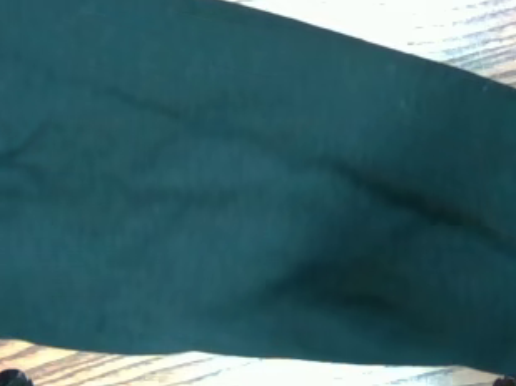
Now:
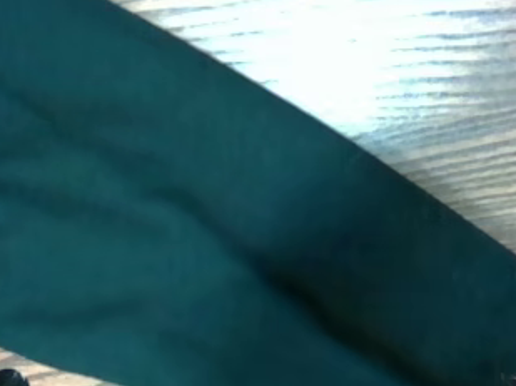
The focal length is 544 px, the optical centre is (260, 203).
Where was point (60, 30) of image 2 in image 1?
[58, 18]
